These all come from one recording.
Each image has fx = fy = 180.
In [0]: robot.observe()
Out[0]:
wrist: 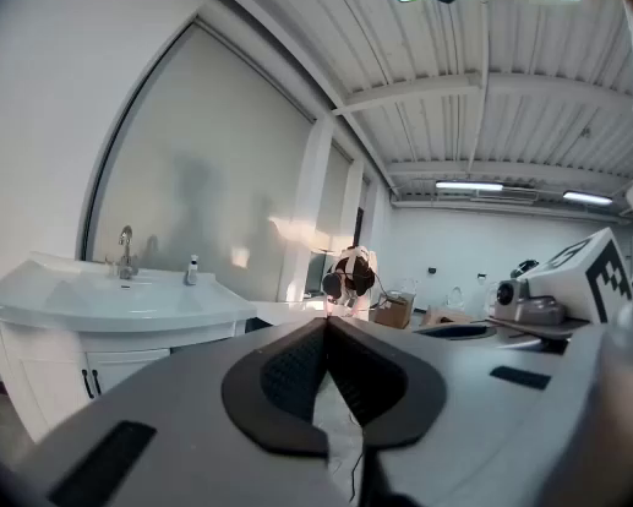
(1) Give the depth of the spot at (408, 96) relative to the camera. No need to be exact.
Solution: ~1.1 meters
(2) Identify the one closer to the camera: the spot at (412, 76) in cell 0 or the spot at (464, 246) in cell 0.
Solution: the spot at (412, 76) in cell 0
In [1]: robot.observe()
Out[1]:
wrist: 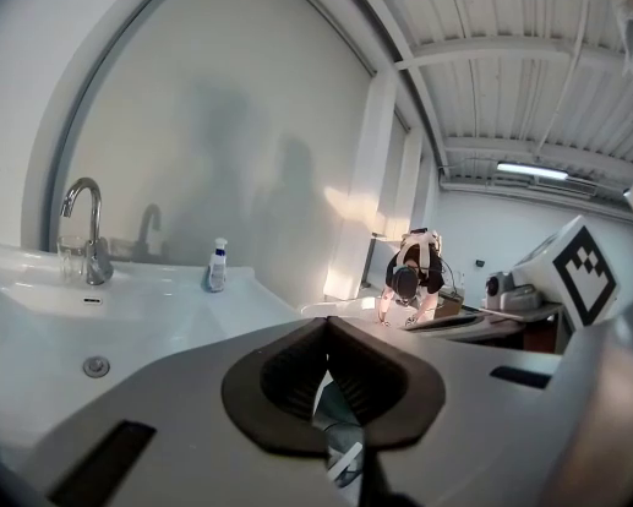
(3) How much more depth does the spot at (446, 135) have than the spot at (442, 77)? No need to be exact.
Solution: ~0.9 meters
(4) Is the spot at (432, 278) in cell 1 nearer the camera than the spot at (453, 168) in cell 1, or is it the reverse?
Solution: the spot at (432, 278) in cell 1
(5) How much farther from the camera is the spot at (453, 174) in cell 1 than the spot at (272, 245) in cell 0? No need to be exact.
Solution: 1.4 meters
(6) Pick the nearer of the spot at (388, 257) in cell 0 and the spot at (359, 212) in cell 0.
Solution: the spot at (359, 212) in cell 0
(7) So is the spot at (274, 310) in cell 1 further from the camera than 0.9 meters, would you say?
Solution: no
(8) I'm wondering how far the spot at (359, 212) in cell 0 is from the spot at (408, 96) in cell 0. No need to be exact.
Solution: ~1.9 meters
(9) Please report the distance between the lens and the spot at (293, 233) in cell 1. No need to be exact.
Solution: ~0.9 meters
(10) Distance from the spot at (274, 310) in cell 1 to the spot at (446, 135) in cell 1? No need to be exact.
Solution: ~3.0 meters
